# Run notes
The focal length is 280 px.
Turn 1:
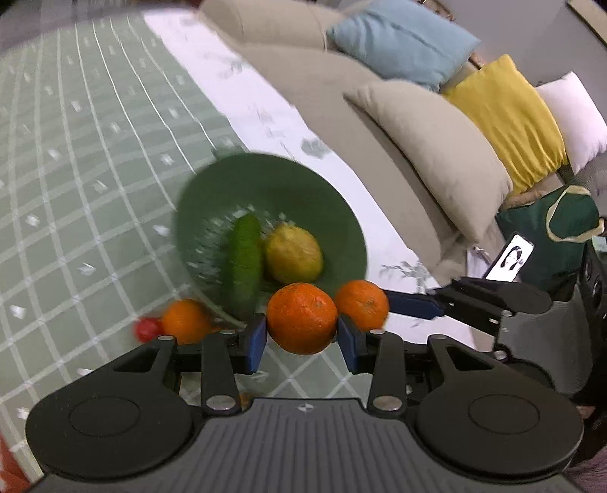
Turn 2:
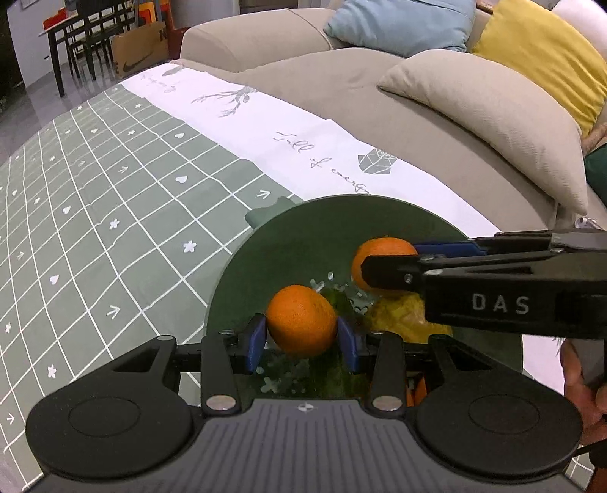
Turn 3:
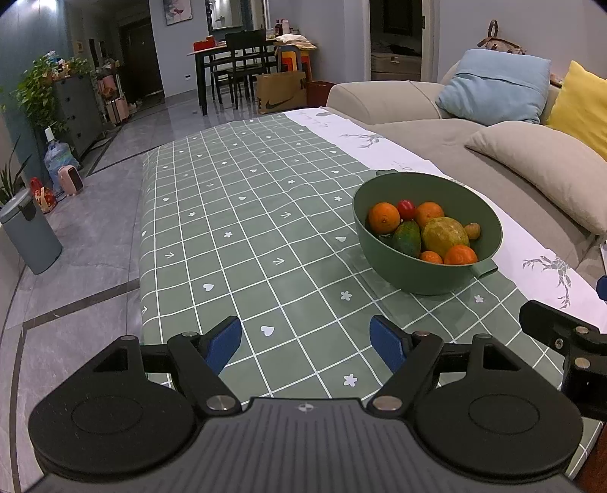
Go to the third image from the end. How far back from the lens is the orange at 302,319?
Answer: 13.9 cm
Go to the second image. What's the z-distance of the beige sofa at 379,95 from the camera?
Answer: 45.0 cm
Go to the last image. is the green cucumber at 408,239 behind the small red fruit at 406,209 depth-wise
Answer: Nope
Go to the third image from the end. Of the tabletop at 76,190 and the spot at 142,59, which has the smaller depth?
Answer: The tabletop at 76,190
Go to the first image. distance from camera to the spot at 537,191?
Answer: 67.5 cm
